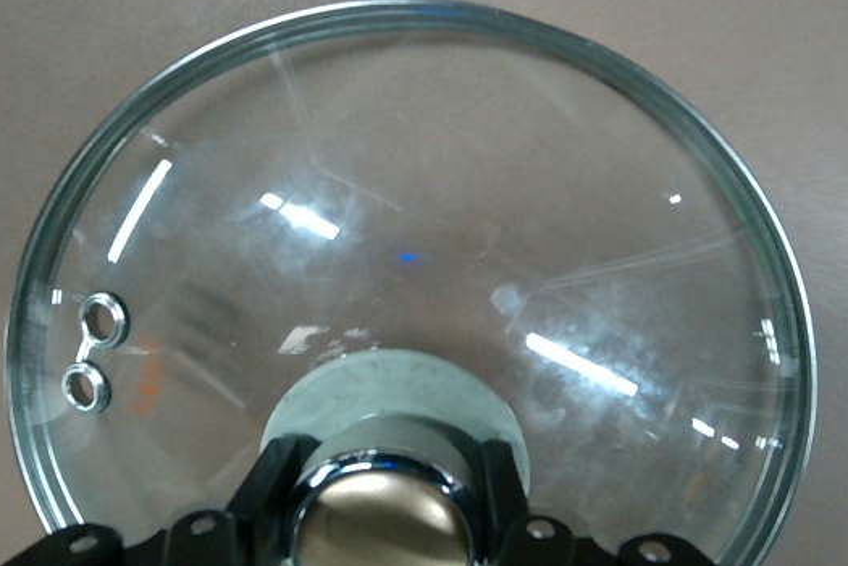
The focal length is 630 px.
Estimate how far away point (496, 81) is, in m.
0.18
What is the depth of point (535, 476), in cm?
21.4
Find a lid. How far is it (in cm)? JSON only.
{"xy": [449, 180], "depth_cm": 19.1}
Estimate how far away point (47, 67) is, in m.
0.19
